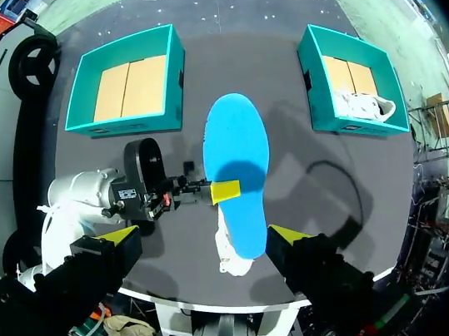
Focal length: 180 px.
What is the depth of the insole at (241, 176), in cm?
24.3
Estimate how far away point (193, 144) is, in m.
0.509
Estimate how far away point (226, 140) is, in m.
0.224
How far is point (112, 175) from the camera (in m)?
0.260
